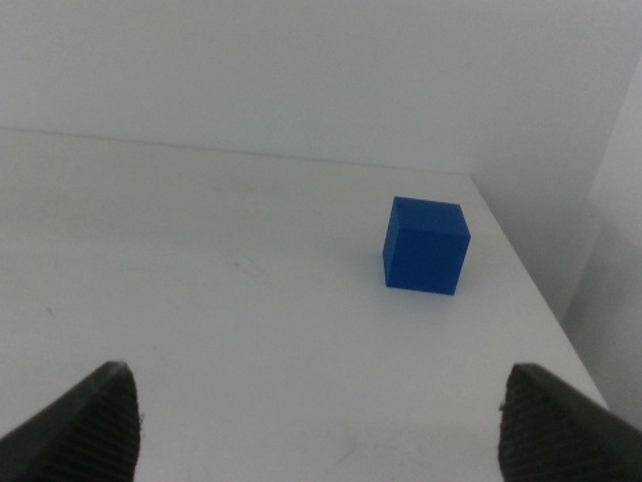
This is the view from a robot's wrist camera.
**Question:** If we only count the gripper's forward direction, how far is the blue cube from the fingertips?
(A) 20.3 centimeters (B) 30.4 centimeters
**Answer:** B

**Question:** Could you work out how far sideways the hand must move to line up with the blue cube?
(A) 8.8 centimeters right (B) 8.8 centimeters left
**Answer:** A

